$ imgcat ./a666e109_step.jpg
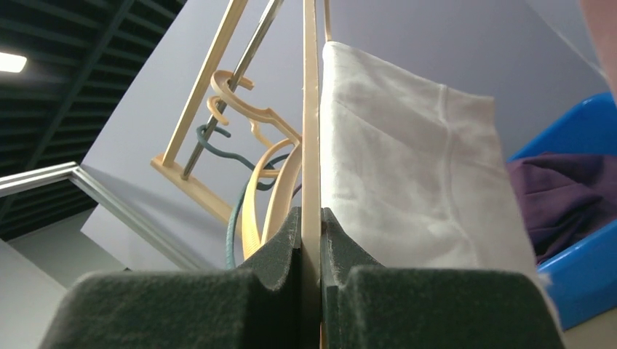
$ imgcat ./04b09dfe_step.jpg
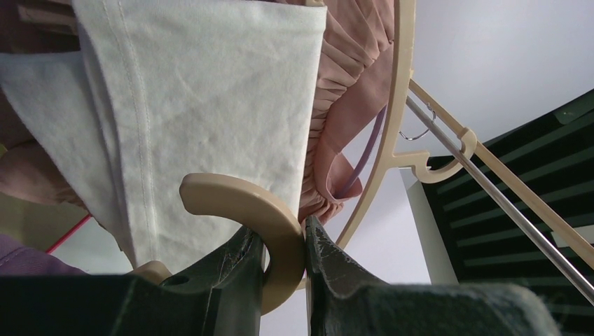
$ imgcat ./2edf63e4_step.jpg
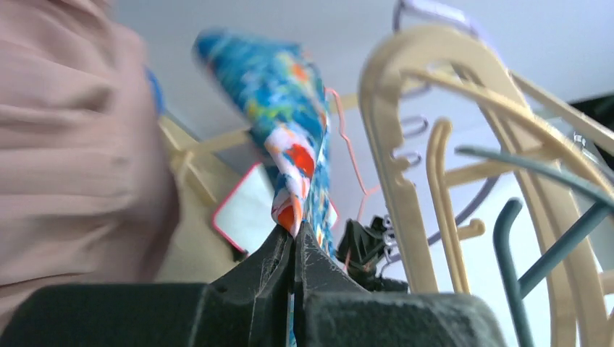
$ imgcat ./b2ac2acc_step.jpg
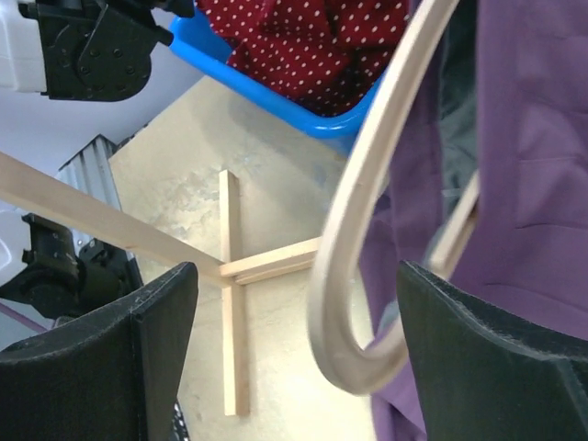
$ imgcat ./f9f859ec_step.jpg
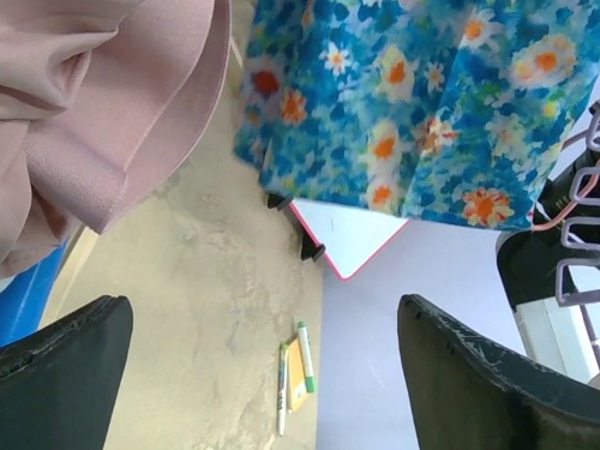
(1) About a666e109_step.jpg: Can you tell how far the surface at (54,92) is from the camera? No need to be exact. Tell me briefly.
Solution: Around 240cm.
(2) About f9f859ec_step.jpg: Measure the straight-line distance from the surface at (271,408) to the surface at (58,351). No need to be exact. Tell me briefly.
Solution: About 68cm.
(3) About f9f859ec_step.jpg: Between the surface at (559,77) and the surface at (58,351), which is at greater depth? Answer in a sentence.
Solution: The surface at (559,77) is the farther one.
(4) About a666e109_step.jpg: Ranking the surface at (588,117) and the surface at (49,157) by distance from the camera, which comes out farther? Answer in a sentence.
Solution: That's the surface at (49,157).
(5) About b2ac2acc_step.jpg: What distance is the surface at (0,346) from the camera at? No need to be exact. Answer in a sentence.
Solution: The surface at (0,346) sits about 59cm away.
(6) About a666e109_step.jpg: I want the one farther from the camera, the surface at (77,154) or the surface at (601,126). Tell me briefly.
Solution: Farther: the surface at (77,154)
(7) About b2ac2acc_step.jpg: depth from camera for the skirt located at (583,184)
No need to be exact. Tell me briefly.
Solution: Roughly 26cm.
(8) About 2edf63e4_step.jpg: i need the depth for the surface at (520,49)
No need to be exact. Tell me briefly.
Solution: Depth: 70cm.
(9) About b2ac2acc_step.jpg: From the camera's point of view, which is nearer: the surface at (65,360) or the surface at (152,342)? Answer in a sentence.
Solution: The closer one is the surface at (65,360).
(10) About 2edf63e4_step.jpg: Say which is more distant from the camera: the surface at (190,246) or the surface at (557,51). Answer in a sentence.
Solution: The surface at (557,51) is farther.
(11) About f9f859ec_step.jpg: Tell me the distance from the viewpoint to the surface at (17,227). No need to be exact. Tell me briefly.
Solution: About 14cm from the camera.
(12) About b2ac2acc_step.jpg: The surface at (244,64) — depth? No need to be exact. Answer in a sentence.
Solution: I'd estimate 41cm.
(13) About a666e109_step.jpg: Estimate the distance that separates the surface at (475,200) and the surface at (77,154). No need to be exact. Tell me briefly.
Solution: About 358cm apart.
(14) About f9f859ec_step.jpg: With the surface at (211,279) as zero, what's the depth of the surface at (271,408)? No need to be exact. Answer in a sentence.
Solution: It's 15cm farther away.
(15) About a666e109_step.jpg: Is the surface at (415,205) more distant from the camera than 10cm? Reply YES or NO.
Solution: YES
